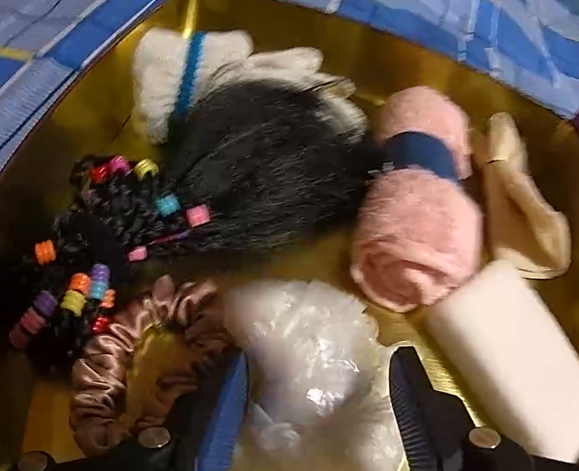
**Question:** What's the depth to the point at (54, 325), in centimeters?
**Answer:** 11.5 cm

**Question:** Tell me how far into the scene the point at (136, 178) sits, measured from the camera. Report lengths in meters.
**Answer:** 0.148 m

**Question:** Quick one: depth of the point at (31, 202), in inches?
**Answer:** 5.2 in

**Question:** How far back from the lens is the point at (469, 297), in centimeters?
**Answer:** 16.5 cm

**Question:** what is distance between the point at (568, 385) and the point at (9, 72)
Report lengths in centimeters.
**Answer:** 35.8 cm

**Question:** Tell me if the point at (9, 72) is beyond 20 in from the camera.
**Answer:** no

